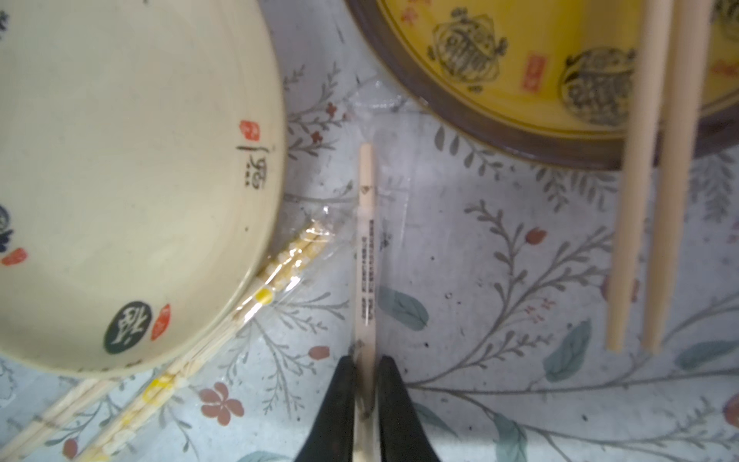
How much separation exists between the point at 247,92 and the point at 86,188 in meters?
0.076

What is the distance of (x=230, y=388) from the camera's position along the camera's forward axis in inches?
4.13

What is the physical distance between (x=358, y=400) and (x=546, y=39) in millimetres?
125

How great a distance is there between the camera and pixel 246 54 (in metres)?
0.078

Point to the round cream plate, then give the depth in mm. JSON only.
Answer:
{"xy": [132, 180], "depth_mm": 96}

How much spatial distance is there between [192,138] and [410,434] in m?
0.108

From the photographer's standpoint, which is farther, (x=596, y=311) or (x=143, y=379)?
(x=143, y=379)

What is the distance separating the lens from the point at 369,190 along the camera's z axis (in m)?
0.089

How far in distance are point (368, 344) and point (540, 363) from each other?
6.1cm

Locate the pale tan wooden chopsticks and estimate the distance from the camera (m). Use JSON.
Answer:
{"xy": [366, 247], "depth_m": 0.090}

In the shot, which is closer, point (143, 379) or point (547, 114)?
point (547, 114)

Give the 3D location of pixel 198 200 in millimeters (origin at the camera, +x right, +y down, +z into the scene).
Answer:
(-61, -9, 93)

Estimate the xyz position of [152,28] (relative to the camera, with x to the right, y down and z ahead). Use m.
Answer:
(-0.073, -0.063, 0.088)

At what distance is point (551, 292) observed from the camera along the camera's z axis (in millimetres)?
89

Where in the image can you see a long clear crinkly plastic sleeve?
(390, 176)

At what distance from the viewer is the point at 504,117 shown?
7.3 cm

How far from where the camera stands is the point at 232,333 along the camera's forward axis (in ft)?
0.335

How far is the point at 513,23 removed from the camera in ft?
0.254

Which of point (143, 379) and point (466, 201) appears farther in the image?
point (143, 379)

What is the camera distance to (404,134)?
0.088 meters
